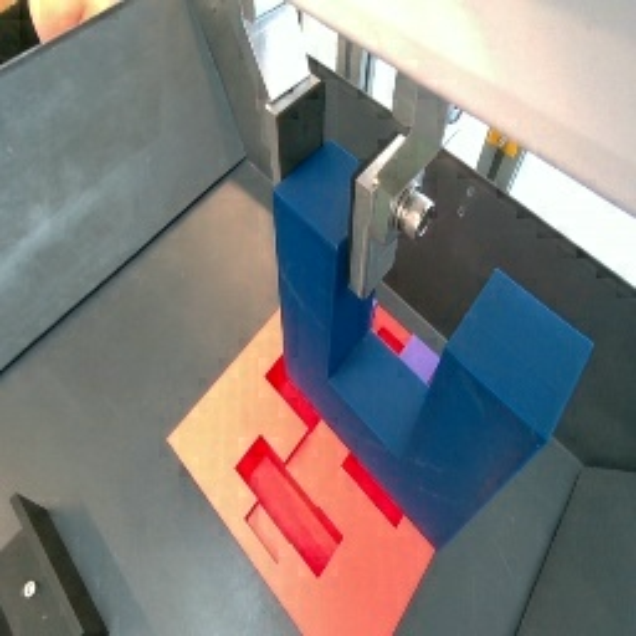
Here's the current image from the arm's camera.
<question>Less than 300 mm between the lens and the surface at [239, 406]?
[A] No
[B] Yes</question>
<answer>[A]</answer>
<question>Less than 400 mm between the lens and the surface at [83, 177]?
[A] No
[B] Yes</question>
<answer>[A]</answer>
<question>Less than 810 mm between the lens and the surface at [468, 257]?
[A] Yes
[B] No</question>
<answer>[A]</answer>
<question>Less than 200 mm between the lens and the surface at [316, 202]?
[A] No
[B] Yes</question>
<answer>[B]</answer>
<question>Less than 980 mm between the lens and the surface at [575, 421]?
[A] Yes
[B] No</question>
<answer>[A]</answer>
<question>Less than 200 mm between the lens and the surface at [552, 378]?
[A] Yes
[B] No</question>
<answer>[A]</answer>
